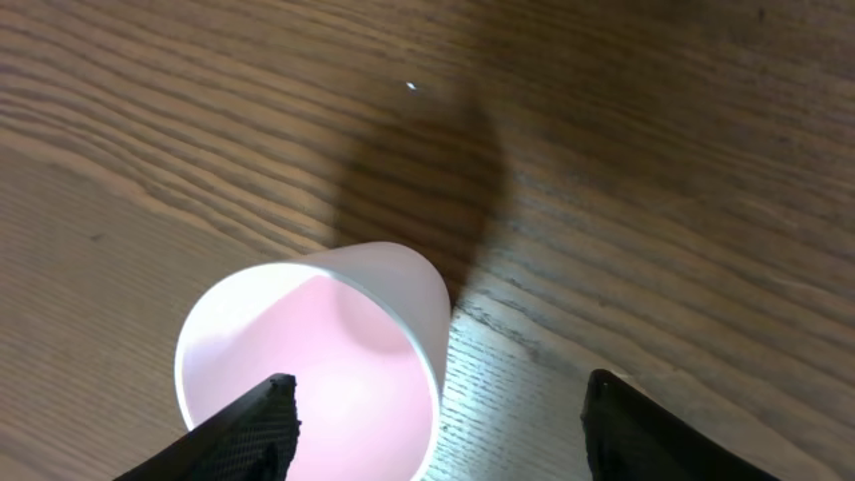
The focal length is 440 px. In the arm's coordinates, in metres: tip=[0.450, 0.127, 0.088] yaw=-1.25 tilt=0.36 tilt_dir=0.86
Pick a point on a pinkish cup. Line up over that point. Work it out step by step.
Pinkish cup: pixel (334, 318)
Going straight down, the gripper lands at: (470, 286)
Gap right in the image ≈ -0.061 m
Gap up in the image ≈ -0.018 m
Image right, in the arm's axes = (cos(yaw), sin(yaw)) = (cos(-1.25), sin(-1.25)) = (0.315, -0.949)
Image up, in the arm's axes = (-sin(yaw), cos(yaw)) = (0.949, 0.315)
Move = gap right * image right + gap up * image up = -0.061 * (0.315, -0.949) + (-0.018) * (0.949, 0.315) = (-0.036, 0.052) m
New position = tip + move = (0.450, 0.127) + (-0.036, 0.052) = (0.414, 0.179) m
Distance to move = sqrt((-0.036)^2 + 0.052^2) = 0.063 m
Lined up already (within 0.02 m)? 0.063 >= 0.02, so no
